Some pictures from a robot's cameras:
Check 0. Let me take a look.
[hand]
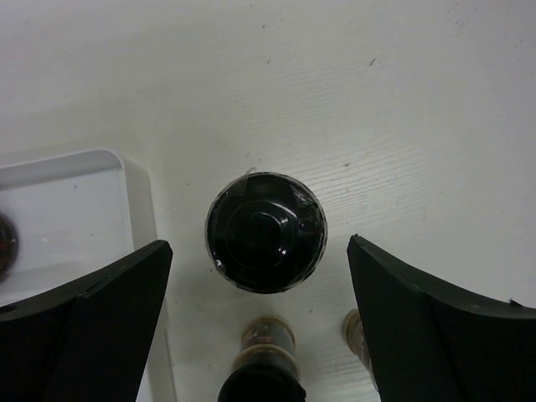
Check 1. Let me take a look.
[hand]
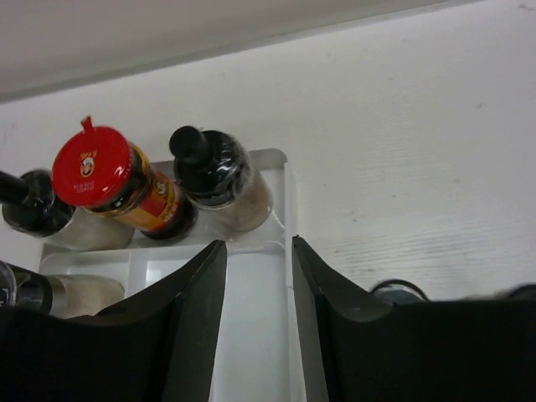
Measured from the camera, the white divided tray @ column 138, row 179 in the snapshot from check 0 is 248 millimetres away.
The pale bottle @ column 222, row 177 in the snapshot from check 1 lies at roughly 248 millimetres from the camera.
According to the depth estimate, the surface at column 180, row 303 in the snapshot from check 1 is 79 millimetres from the camera.
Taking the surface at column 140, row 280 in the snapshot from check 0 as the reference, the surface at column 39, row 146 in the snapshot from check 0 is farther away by 155 millimetres.
